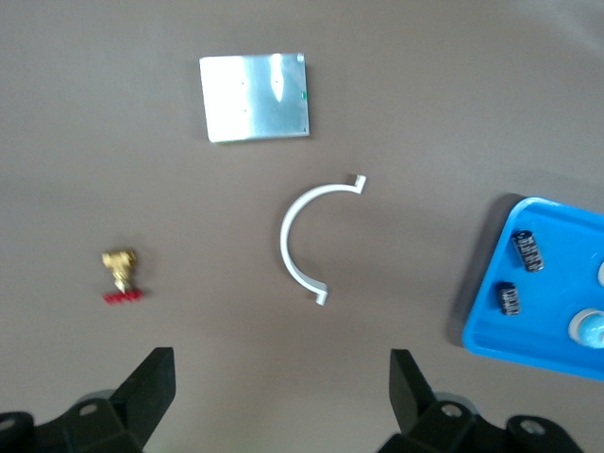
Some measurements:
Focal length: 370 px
Spin the picture half a turn in its own plane. Which side of the electrolytic capacitor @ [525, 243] is the white curved bracket on then, right or left? Answer: right
If a finger tracing straight across the picture must touch the electrolytic capacitor before the white curved bracket, does it start from the right or left? Answer: right
